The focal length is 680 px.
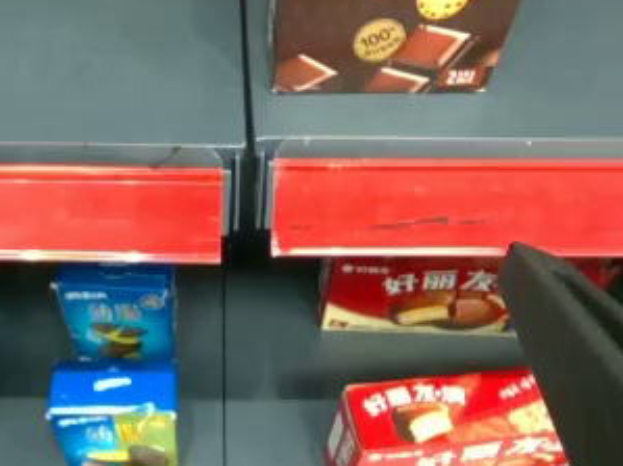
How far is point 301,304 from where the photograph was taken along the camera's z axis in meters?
0.684

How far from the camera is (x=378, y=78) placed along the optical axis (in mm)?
286

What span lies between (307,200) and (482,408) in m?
0.315

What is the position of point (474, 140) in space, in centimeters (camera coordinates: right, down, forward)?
(6.0, -3.5, 27.9)

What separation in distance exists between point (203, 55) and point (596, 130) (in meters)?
0.161

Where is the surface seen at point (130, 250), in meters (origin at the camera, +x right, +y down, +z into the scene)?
(-0.074, 0.007, 0.271)

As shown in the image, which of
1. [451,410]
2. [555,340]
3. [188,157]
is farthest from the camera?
[451,410]

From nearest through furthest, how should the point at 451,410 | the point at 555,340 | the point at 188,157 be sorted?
1. the point at 555,340
2. the point at 188,157
3. the point at 451,410

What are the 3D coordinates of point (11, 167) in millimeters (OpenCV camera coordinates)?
(-117, -26, 255)

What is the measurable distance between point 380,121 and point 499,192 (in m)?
0.053

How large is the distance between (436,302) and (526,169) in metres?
0.381

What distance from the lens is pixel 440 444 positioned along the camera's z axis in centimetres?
50.4

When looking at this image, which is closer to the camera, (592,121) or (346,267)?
(592,121)

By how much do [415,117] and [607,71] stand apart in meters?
0.088

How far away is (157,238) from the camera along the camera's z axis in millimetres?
271

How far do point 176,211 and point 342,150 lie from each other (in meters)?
0.069

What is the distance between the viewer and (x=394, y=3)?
0.262m

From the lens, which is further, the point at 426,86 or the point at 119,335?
the point at 119,335

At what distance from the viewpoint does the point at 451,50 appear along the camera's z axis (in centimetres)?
28.1

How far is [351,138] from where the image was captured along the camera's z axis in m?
0.274

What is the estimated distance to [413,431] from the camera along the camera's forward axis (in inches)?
19.87

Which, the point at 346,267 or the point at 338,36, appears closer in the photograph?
the point at 338,36

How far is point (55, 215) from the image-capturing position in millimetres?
262
